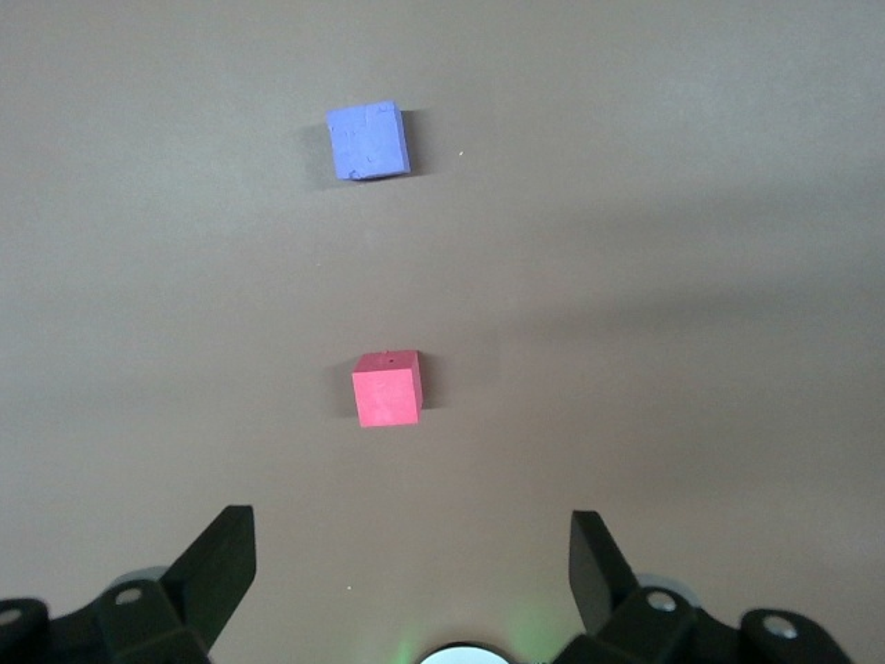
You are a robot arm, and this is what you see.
Should an alarm that triggers when the purple cube at [368, 140] is left of the gripper in the camera view stay silent?
(A) no
(B) yes
Answer:
(A)
If this photo were flipped upside down, would the pinkish-red cube at [386, 389] appear below the purple cube at [368, 140]?
(A) yes
(B) no
Answer:
(B)
